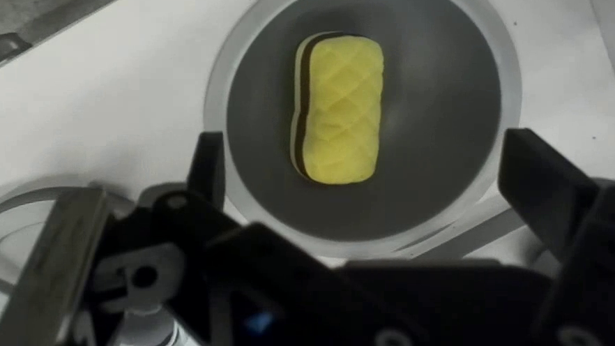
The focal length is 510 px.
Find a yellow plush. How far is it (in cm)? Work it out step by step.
Location: (339, 61)
Opposite edges: (332, 184), (341, 32)
Size in the image = √((341 − 332)² + (184 − 32)²) = 152 px
Physical size ≈ 8.0 cm
Depth = focal length × physical size ÷ size in the image = 510 × 8.0 ÷ 152 = 26.8 cm
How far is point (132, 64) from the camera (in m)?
0.26
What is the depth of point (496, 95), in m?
0.26
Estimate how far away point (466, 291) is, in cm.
8.9
